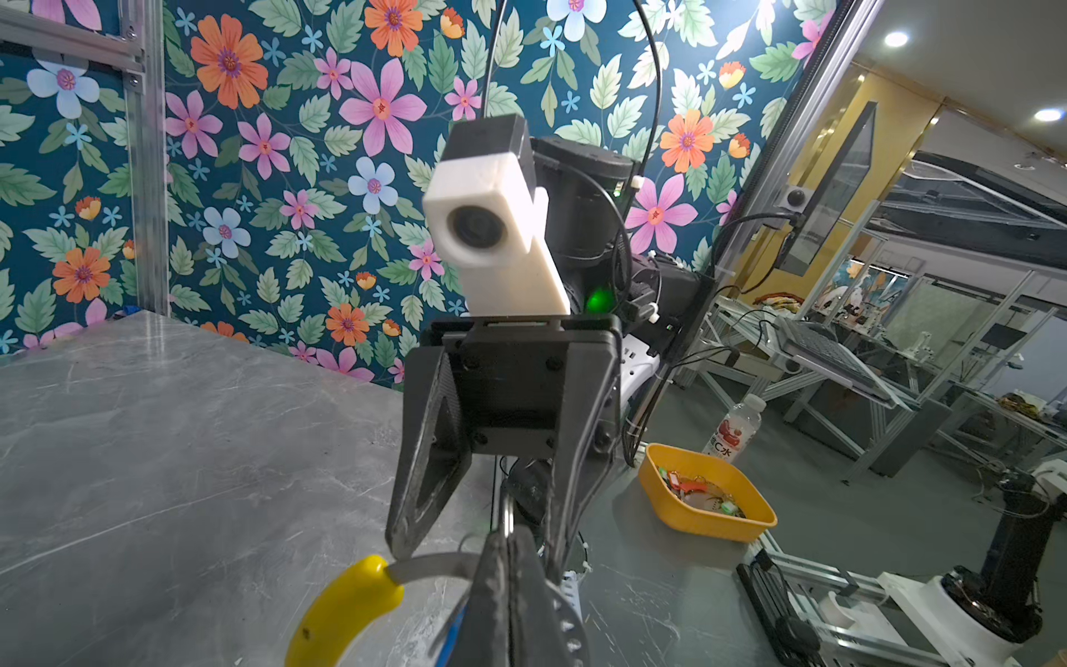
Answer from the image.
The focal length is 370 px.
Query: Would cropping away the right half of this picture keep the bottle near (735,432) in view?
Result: no
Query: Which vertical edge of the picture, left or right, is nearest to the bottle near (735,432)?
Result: right
